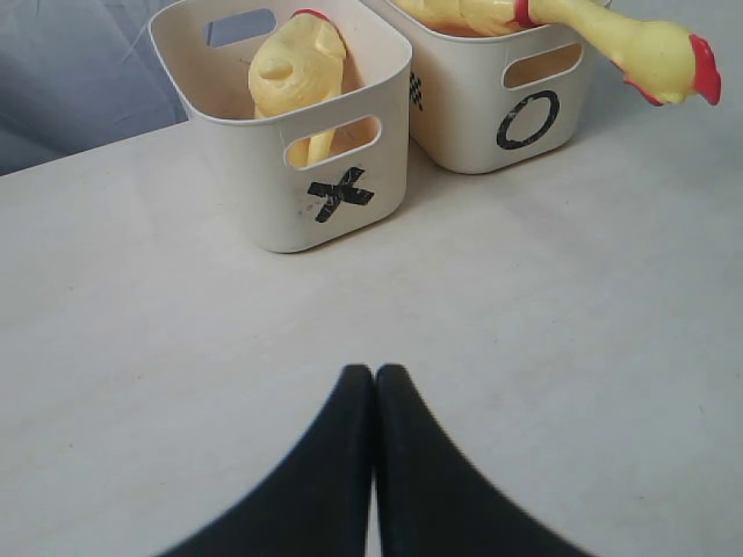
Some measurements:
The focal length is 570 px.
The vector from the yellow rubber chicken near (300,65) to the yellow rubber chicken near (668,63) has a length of 284 millimeters.
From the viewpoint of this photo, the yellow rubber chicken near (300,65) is 495 millimeters away.
